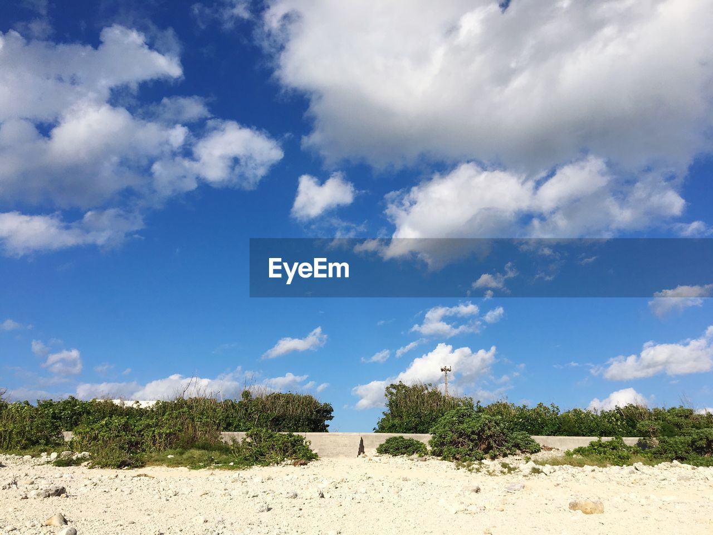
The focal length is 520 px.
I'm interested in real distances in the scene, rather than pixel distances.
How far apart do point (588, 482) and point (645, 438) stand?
5.36 m

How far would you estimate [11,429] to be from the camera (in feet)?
42.7

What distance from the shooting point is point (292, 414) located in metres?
16.0

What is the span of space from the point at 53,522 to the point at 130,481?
319cm

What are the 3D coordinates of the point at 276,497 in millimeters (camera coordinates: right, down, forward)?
(-1125, 3212, 7301)

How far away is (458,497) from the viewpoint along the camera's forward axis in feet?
24.8

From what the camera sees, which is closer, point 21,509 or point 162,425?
point 21,509

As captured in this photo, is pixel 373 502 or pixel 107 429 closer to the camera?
pixel 373 502

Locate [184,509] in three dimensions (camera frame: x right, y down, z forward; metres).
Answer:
(-2.15, 3.02, 6.52)

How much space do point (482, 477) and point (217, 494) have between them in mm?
5007

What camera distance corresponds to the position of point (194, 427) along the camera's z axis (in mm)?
12750

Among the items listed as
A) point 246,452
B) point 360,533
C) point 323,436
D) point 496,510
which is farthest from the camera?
point 323,436

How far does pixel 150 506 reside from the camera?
6.64m

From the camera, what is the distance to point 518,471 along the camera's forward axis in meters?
10.2

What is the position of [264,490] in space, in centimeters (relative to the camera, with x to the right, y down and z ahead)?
(-136, 331, 775)

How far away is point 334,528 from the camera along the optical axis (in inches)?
230

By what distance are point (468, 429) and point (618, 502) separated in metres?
4.74

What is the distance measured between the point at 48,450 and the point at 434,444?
9071 mm

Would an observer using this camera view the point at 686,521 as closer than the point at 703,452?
Yes

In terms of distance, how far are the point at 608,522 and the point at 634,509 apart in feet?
2.91

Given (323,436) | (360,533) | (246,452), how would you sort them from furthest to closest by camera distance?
(323,436)
(246,452)
(360,533)

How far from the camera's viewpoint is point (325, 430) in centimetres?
1686

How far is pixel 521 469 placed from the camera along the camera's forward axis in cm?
1032
